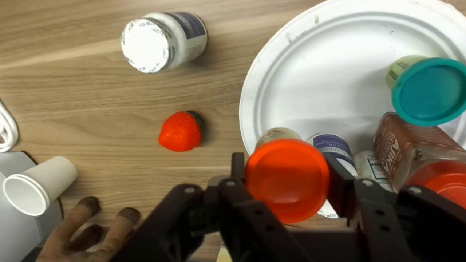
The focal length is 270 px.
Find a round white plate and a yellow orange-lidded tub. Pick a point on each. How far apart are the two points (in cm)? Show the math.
Round white plate: pixel (316, 73), depth ≈ 25.6 cm
Yellow orange-lidded tub: pixel (287, 187), depth ≈ 15.2 cm
Difference in the image plane ≈ 10.1 cm
Depth difference = 25.6 − 15.2 = 10.4 cm
Straight-line distance = √(difference in the image plane² + depth difference²) = √(10.1² + 10.4²) = 14.5 cm
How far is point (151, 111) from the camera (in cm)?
31.9
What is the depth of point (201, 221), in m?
0.115
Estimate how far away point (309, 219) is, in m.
0.332
